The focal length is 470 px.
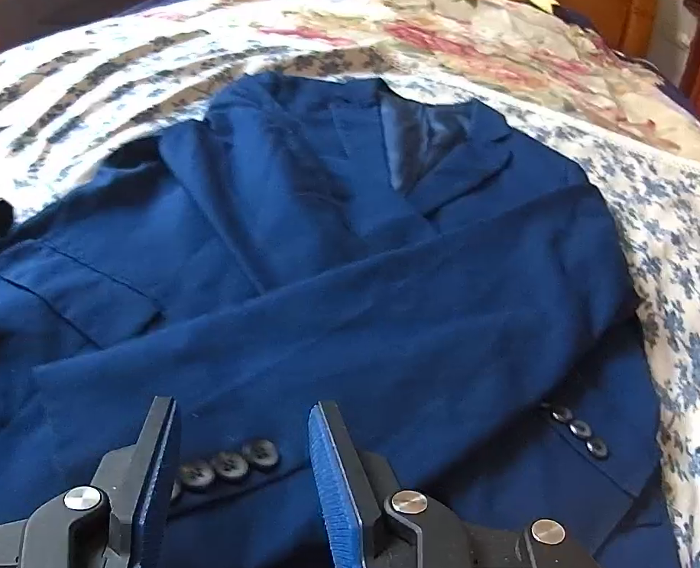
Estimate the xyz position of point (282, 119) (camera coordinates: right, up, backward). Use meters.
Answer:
(-0.062, 0.162, -0.440)

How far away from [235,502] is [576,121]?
736 millimetres

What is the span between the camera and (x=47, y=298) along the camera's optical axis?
0.229 metres

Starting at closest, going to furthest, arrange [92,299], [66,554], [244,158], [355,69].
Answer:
1. [66,554]
2. [92,299]
3. [244,158]
4. [355,69]

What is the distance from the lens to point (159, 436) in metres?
0.092

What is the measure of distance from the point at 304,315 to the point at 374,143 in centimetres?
27.0

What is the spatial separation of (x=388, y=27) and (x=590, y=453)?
3.184ft

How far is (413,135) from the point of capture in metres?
0.493

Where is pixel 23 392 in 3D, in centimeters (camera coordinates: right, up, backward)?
(-16.0, -5.6, -18.8)

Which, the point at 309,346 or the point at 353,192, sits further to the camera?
the point at 353,192

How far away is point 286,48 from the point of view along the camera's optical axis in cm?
66.3

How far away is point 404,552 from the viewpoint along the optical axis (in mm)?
73

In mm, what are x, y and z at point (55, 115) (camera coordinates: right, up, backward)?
(-326, 199, -435)

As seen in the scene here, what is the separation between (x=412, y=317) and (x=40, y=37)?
1.524 metres

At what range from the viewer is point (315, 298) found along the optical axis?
0.271 metres

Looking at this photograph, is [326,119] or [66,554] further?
[326,119]

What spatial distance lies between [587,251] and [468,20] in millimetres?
1157

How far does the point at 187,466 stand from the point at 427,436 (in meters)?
0.112

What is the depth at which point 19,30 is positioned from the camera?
1.018 meters

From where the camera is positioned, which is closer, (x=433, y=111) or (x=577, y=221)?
(x=577, y=221)

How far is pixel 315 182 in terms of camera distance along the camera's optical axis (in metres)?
0.364

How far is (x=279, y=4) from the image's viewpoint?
96.1 centimetres

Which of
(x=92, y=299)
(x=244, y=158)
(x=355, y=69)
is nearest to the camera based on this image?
(x=92, y=299)
